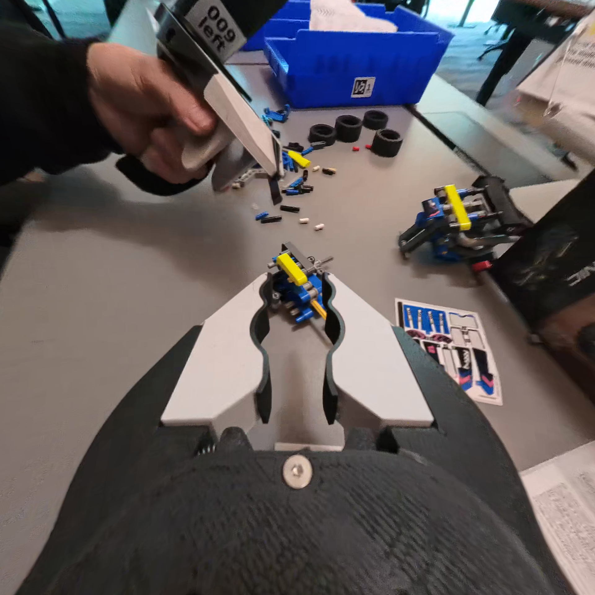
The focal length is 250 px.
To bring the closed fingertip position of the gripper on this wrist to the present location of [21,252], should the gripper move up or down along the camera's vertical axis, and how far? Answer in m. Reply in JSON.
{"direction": "up", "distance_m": 0.029}

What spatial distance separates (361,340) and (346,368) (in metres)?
0.014

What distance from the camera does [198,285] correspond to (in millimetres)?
235

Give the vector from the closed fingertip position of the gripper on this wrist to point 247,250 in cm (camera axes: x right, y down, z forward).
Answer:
(-5.3, -3.5, 11.0)

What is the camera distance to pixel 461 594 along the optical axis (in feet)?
0.120

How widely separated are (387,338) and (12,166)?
1.092 ft

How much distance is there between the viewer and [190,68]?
0.152m

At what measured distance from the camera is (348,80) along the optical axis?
1.444 ft

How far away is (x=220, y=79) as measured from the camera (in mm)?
144

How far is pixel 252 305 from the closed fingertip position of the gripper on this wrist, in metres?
0.055

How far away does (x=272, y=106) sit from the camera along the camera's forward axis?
459mm

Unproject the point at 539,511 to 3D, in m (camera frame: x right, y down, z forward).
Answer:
(0.151, 0.134, 0.156)

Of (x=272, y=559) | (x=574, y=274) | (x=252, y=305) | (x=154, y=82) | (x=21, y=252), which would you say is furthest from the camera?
(x=21, y=252)

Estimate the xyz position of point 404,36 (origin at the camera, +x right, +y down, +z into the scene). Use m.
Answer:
(0.173, -0.422, 0.404)

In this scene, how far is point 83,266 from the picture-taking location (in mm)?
236

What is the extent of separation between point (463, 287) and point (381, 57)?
16.93 inches

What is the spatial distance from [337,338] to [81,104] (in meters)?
0.255

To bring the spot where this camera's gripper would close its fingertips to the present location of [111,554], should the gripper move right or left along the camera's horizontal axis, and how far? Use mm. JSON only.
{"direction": "left", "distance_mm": 30}

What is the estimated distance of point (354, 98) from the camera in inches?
18.49

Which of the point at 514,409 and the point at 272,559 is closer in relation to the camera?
the point at 272,559

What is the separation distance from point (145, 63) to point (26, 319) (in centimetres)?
21.3

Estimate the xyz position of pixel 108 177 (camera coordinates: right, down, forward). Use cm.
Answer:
(-23.5, -14.9, 31.0)

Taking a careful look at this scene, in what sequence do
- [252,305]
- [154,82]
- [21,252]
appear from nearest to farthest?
[252,305] → [154,82] → [21,252]

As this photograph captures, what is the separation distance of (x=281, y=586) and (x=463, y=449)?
0.046 m

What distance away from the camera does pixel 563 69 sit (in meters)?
0.259

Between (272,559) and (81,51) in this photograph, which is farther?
(81,51)
